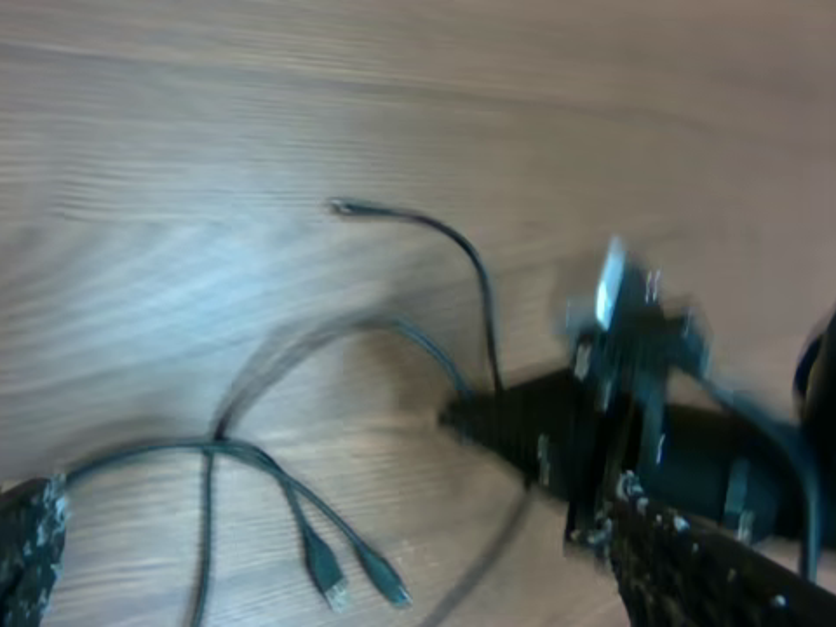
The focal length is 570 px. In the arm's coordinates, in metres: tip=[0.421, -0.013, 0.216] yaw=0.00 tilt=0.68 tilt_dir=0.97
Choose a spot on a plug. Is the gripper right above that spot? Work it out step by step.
Plug: pixel (384, 575)
Going straight down, the gripper lands at: (163, 411)
Offset right in the image ≈ 0.133 m
Offset up in the image ≈ -0.103 m
Image right, in the arm's axes = (cos(yaw), sin(yaw)) = (cos(0.00), sin(0.00)) = (1.000, 0.000)
Image up, in the arm's axes = (-sin(yaw), cos(yaw)) = (0.000, 1.000)
Move = offset right · image right + offset up · image up = 0.133 · (1.000, 0.000) + (-0.103) · (0.000, 1.000) = (0.133, -0.103) m
Target = tip + move = (0.421, -0.013) + (0.133, -0.103) = (0.554, -0.116) m
Length of the move = √(0.133² + (-0.103)²) = 0.168 m
Lined up (within 0.02 m)? 0.168 ≥ 0.02, so no
